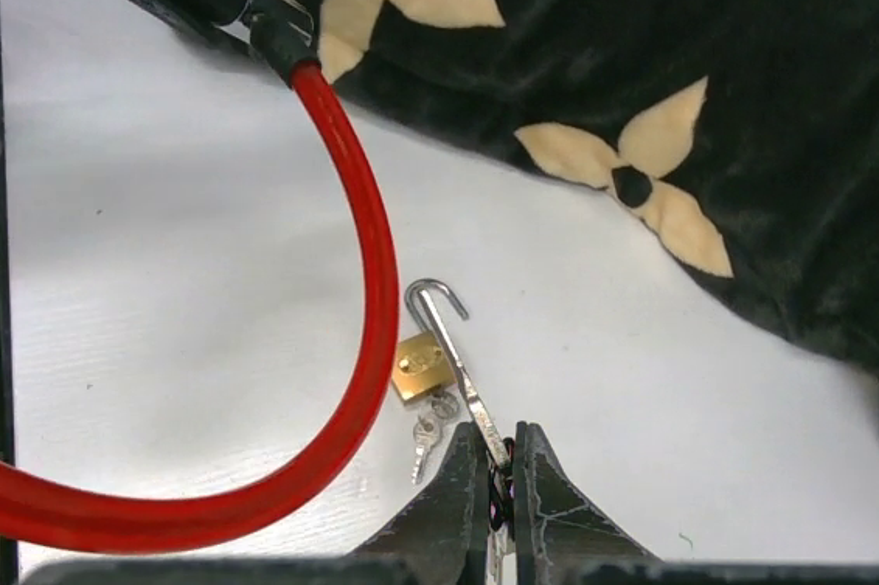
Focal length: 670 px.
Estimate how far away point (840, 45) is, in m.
0.314
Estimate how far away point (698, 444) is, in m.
0.381
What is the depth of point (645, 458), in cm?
37.1
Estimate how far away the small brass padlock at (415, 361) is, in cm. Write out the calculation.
Real span ~ 3.2 cm
Edge pixels: (407, 339), (428, 392)
Span in the image = sqrt((428 - 407)**2 + (392 - 339)**2) = 57 px
Depth = focal length * real span / span in the image = 670 * 3.2 / 57 = 37.6 cm
